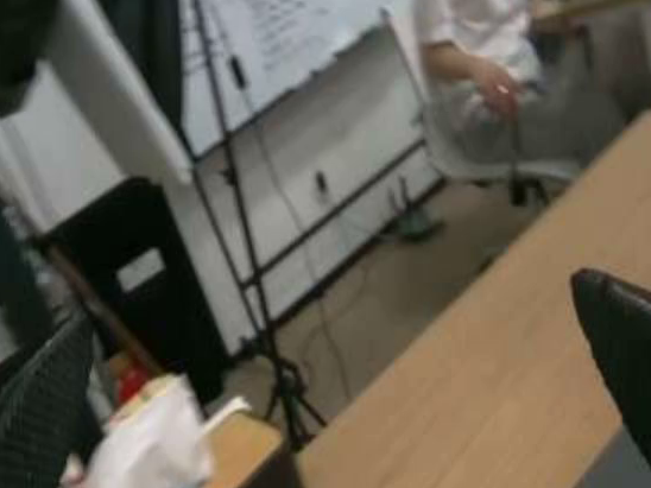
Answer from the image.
Operator: Let me know the depth of the spot at (414, 291). I need it in m. Digits only.
Robot: 2.43
Operator: What's the camera's distance to the spot at (313, 83), in m? Digits only.
Robot: 2.75
Operator: What's the spatial distance between the spot at (443, 100) and the spot at (63, 144), in m? Digits only.
Robot: 1.50
Operator: I need to know if the spot at (607, 336) is closer than 0.08 m to the camera.
Robot: No.
Operator: Could you estimate how far the spot at (63, 144) is from the camera, in m? Digits only.
Robot: 2.31
Operator: Quick one: depth of the spot at (390, 486), in m? Digits only.
Robot: 0.49
Operator: For this image, determine the depth of the spot at (443, 100). I need it in m. Digits only.
Robot: 1.93
Operator: What is the true 3D distance from the spot at (313, 83) to the spot at (390, 486), in m? Digits only.
Robot: 2.37
